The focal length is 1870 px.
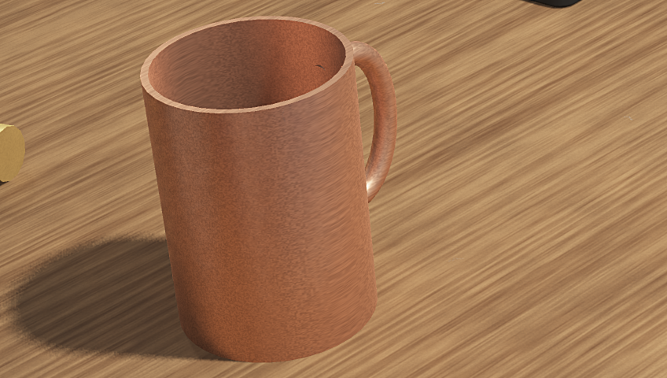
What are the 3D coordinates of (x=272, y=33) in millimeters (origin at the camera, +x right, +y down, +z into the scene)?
(-25, -63, 753)

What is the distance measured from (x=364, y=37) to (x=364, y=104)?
76 millimetres

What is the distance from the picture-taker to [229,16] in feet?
3.362

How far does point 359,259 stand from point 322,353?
0.040m

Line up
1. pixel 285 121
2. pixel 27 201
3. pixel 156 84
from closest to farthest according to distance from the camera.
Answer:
1. pixel 285 121
2. pixel 156 84
3. pixel 27 201

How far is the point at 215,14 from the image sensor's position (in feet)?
3.373

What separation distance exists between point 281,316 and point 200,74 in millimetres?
105

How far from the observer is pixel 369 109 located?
0.915m

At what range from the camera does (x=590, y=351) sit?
724 millimetres

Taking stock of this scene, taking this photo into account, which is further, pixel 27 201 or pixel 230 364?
pixel 27 201

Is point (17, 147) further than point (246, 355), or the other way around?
point (17, 147)

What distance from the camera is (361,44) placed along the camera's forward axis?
0.760 meters

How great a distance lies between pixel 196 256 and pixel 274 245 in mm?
34

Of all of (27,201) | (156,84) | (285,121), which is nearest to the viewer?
(285,121)

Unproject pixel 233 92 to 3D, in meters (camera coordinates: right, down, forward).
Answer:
(-0.041, -0.039, 0.765)

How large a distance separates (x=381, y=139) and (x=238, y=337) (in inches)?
4.38

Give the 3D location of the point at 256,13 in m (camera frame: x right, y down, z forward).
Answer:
(-0.042, -0.096, 1.024)

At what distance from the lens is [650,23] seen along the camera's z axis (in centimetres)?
96.8

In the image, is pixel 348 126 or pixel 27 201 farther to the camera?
pixel 27 201

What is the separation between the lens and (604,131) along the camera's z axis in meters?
0.874

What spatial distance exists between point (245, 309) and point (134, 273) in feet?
0.309

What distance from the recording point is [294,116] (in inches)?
27.07

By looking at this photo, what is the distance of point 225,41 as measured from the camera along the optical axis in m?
0.754
